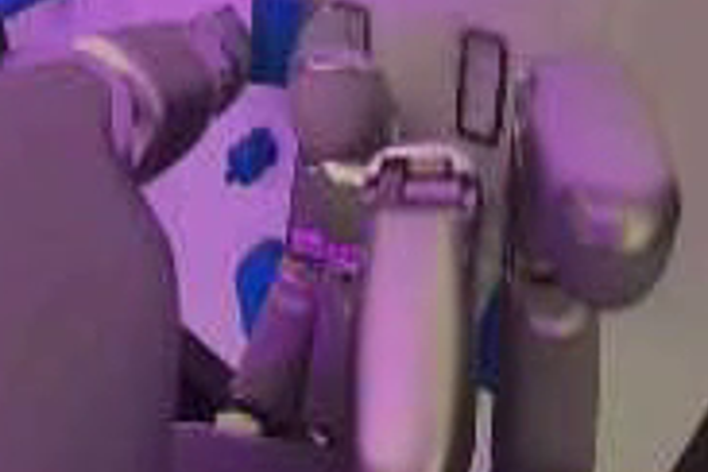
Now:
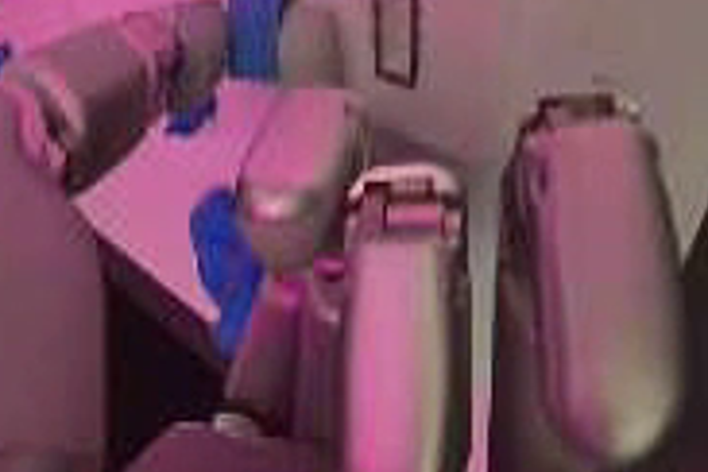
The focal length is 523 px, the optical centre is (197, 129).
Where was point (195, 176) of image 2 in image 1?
[247, 225]
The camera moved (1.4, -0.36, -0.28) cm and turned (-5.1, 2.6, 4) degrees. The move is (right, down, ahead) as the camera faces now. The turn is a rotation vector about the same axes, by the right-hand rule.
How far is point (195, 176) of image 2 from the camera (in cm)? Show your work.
In image 1: (247, 225)
Lens distortion: too large to triangulate
Depth ≈ 22.8 cm
